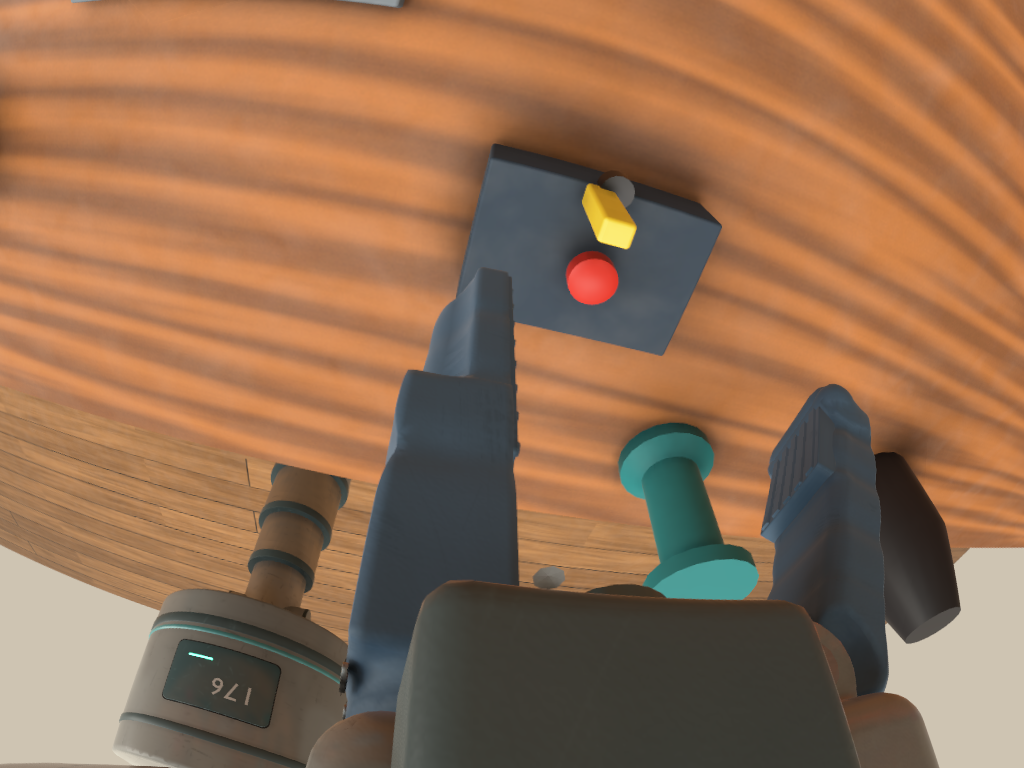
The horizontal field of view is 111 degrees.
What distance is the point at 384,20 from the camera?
23.1cm

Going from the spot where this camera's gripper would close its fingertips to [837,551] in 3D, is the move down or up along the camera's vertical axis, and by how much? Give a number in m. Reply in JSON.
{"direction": "down", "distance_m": 0.050}

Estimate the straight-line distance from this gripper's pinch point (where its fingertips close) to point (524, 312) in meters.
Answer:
0.150

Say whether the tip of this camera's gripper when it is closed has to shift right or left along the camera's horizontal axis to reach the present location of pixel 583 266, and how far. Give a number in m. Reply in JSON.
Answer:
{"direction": "right", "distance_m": 0.039}

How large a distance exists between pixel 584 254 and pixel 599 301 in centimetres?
2.6

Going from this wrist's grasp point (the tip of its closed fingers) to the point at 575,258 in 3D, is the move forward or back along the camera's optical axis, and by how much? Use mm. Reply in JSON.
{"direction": "forward", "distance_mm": 115}

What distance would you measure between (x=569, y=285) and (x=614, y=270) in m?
0.024

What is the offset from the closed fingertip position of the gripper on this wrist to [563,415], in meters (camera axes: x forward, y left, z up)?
(0.246, -0.042, -0.041)

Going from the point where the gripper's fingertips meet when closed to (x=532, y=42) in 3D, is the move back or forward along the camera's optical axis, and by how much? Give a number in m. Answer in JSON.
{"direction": "forward", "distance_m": 0.092}

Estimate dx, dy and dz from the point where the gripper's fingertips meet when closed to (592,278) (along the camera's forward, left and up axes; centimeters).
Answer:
(11.0, -4.3, 3.5)

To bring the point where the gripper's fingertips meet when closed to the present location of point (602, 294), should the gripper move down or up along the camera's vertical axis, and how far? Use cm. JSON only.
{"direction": "up", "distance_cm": 2.8}

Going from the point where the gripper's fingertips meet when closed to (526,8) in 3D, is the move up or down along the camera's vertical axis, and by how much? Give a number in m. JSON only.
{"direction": "up", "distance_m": 0.179}

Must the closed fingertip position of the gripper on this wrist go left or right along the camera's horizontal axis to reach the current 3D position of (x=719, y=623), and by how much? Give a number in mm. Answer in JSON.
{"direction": "right", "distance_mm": 18}

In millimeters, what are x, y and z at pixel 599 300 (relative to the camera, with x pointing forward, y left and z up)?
(268, -45, 43)

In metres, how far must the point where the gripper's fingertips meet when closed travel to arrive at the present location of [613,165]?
0.183

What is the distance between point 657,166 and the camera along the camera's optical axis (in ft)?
0.930

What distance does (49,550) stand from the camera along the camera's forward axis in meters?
2.080

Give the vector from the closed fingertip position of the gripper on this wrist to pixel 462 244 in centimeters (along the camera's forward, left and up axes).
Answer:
(16.4, 2.7, 6.7)

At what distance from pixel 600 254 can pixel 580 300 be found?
2.6cm

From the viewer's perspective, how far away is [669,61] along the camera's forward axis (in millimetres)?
246
